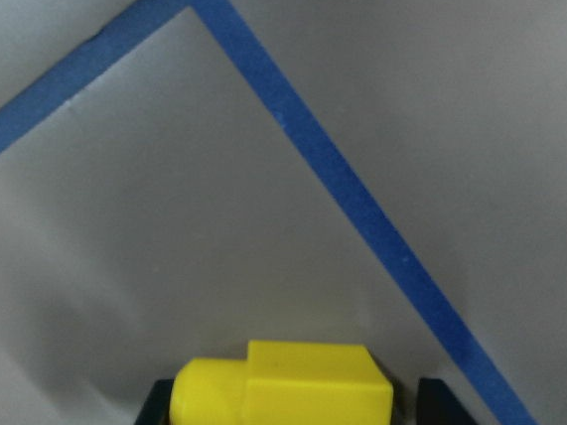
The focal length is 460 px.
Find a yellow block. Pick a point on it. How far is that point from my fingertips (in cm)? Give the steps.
Where the fingertips would meet: at (302, 393), depth ~ 16.0 cm
Yellow block: at (298, 404), depth ~ 11.9 cm
Ahead = object depth - fingertip depth = 11.9 - 16.0 = -4.1 cm
Right of the fingertips ~ -0.4 cm
Down from the fingertips ~ -1.2 cm
Straight-line distance = sqrt(ahead**2 + right**2 + down**2) = sqrt((-4.1)**2 + (-0.4)**2 + (-1.2)**2) = 4.3 cm
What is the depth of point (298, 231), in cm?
14.5
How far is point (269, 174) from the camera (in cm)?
14.2
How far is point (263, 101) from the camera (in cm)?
14.0
